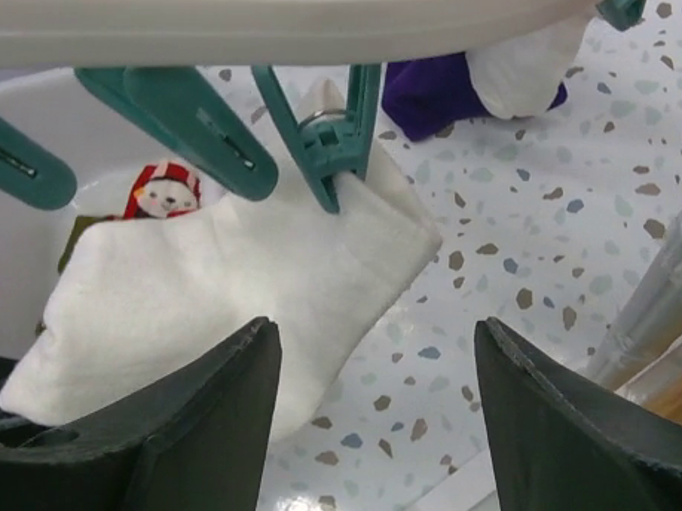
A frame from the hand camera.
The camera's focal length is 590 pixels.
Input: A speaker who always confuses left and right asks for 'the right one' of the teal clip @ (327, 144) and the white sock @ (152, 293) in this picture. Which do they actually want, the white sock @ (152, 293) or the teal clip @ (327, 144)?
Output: the white sock
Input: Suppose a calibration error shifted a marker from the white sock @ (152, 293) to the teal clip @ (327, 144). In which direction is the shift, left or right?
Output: right
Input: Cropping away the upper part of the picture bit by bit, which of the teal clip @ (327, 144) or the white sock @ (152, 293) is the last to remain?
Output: the white sock
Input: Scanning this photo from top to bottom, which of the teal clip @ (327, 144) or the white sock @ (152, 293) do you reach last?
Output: the white sock
